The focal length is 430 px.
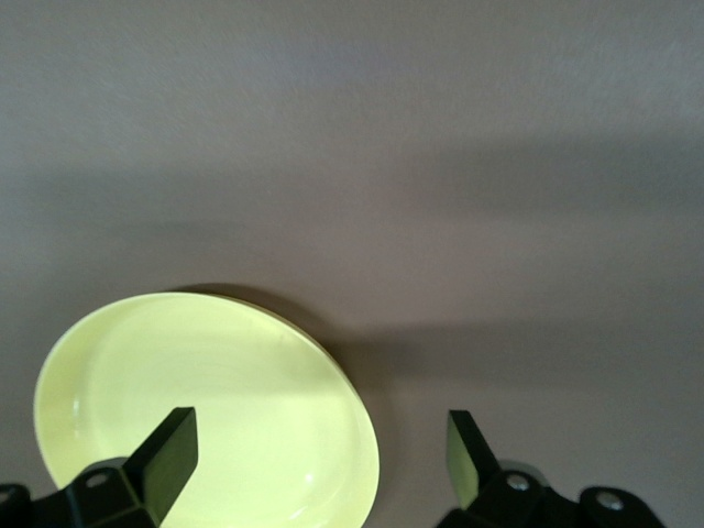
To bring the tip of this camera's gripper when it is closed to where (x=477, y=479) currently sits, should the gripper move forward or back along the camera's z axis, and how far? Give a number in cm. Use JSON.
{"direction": "back", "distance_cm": 5.0}

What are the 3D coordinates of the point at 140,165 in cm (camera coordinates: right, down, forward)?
(-10.0, -4.7, 19.7)

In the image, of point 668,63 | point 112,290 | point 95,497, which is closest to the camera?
point 95,497

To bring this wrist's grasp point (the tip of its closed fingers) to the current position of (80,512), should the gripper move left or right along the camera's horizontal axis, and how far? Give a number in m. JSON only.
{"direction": "left", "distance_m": 0.051}

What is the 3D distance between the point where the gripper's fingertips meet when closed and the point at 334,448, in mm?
73

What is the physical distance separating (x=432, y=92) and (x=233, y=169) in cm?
9.3

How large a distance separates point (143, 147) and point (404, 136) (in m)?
0.119

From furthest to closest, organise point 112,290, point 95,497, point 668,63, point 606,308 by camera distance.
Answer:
point 112,290 → point 606,308 → point 668,63 → point 95,497

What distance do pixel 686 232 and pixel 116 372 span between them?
28.7 centimetres

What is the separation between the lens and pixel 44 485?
26.6 cm

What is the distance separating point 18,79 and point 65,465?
20.4cm

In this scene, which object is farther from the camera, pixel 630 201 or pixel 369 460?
pixel 369 460

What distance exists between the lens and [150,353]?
224mm

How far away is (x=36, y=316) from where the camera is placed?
0.747 feet

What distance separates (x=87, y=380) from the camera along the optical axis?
0.231 m

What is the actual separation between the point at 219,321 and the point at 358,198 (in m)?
0.093

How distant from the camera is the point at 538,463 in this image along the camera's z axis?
223 mm

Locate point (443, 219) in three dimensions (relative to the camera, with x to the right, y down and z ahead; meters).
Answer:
(0.040, -0.021, 0.190)

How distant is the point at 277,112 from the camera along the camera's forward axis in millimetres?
183

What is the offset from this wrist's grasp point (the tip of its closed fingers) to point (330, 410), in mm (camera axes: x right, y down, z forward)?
(-2, 16, 57)

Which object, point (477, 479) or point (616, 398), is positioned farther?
point (616, 398)

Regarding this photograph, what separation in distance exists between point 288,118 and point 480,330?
13.1 cm

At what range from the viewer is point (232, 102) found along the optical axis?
18.4cm

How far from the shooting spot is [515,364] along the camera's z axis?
0.680 ft

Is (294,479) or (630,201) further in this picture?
(294,479)

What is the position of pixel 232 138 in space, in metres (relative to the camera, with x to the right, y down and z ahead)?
(-0.054, -0.057, 0.188)

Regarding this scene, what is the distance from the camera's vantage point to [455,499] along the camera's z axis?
0.772 ft
